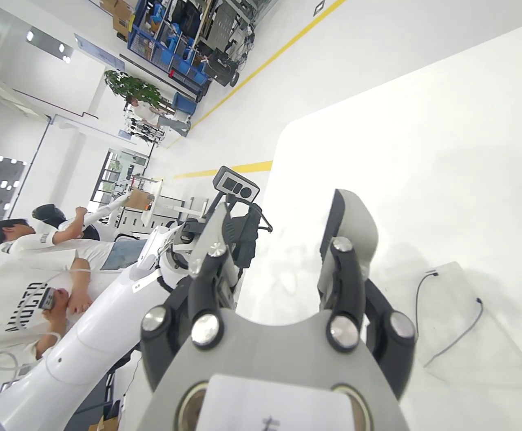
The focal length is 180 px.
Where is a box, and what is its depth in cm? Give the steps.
Position in the image: (140, 199)
Endpoints: (135, 209), (144, 191)
Size in the image = sqrt((144 - 135)**2 + (209 - 191)**2) = 20 px
True size ~ 24.4 cm
Depth = focal length * true size / size in the image = 180 * 24.4 / 20 = 219.6 cm
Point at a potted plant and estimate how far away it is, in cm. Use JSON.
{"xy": [122, 84], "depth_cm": 424.1}
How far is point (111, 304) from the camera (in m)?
0.274
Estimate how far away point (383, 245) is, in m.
0.265
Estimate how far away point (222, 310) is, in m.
0.066
